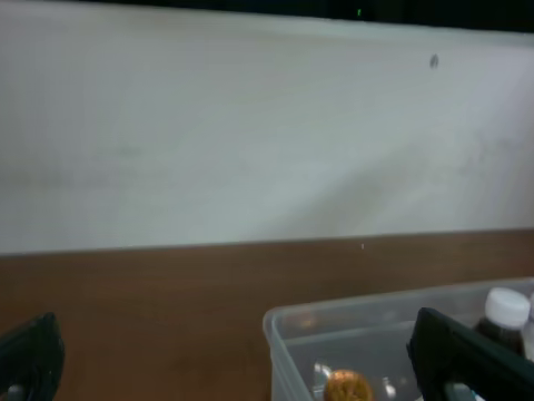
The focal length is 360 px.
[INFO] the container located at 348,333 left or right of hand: Right.
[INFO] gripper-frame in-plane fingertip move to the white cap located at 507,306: Right: 23.2 centimeters / down: 14.6 centimeters.
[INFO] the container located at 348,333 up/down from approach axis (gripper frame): Down: 18.7 centimeters.
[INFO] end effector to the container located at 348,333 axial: 17.8 centimeters.
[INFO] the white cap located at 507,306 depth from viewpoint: 30.9 centimeters.
